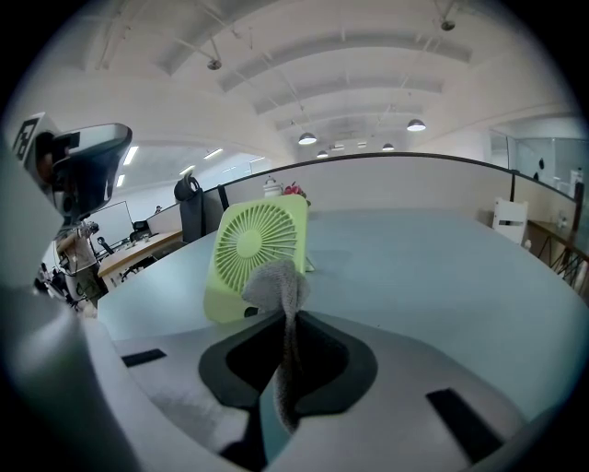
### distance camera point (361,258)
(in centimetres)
24.8 centimetres

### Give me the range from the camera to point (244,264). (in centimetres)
15.5 centimetres

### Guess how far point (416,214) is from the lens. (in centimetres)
43.2 centimetres

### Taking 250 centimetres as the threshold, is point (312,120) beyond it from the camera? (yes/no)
Yes

